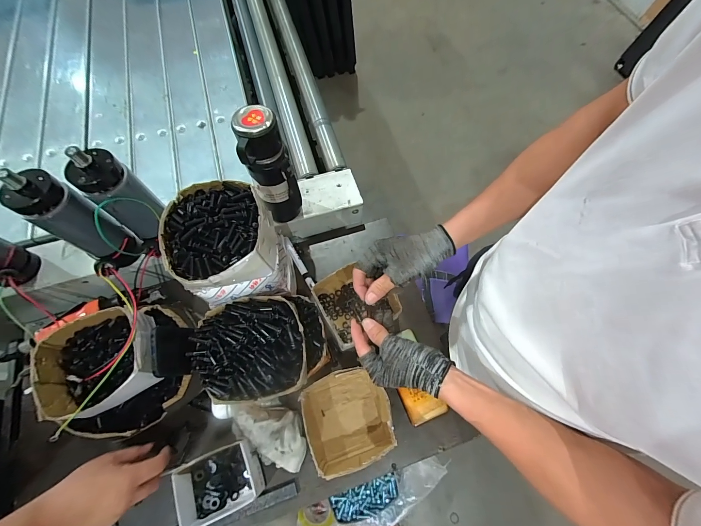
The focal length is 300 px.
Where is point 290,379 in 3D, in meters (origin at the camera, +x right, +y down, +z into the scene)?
(-0.088, 0.170, 0.441)

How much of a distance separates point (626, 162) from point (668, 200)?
5.0cm

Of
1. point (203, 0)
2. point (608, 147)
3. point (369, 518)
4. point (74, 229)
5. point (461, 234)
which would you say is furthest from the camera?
point (203, 0)

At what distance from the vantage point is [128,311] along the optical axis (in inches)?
19.59

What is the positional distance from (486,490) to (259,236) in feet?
4.005

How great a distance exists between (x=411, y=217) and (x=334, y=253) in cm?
86.6

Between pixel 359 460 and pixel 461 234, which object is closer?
pixel 461 234

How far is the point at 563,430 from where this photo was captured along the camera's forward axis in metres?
0.319

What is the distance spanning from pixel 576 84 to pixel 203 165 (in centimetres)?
222.7

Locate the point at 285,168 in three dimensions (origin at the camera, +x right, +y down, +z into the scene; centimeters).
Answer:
(-10.7, -15.5, 49.7)

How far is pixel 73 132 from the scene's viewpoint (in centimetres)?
72.8

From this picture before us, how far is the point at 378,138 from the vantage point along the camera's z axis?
1.685 metres

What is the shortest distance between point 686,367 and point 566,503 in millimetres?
192

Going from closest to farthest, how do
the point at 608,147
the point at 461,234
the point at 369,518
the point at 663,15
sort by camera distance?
the point at 608,147
the point at 461,234
the point at 369,518
the point at 663,15

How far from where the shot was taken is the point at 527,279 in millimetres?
335

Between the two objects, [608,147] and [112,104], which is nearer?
[608,147]

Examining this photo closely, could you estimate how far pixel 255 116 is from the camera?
0.441 meters

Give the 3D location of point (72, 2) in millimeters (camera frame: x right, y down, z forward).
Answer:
(-1055, -990, 1149)

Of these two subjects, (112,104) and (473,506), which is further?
(473,506)

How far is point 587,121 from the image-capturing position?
0.338 metres

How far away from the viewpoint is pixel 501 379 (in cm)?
38.4

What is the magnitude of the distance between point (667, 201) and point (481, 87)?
1936 millimetres

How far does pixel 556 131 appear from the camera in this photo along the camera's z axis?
36.0 centimetres
